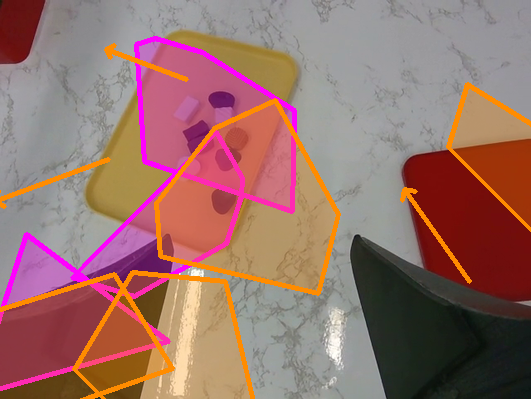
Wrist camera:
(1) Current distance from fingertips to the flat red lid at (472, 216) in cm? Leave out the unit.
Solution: 34.1
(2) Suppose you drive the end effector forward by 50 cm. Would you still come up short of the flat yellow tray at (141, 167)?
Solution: no
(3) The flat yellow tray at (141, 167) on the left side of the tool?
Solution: yes
